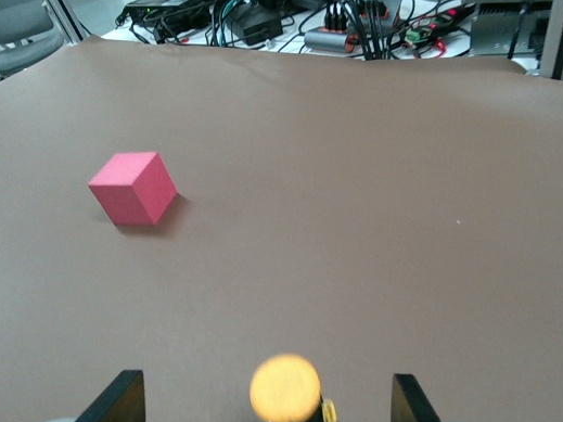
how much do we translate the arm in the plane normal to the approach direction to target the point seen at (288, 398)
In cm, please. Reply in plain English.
0.7 centimetres to the right and 2.4 centimetres down in the gripper's frame.

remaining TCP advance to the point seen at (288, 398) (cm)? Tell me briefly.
Around 4.8 centimetres forward.

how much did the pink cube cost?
Can't tell the cube's price from a photo.

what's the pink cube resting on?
The pink cube is on the flat brown surface.

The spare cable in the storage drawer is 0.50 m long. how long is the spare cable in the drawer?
0.50 m

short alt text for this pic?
Wrist-camera view of a pink cube on a brown work surface

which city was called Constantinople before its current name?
Istanbul was formerly called Constantinople.

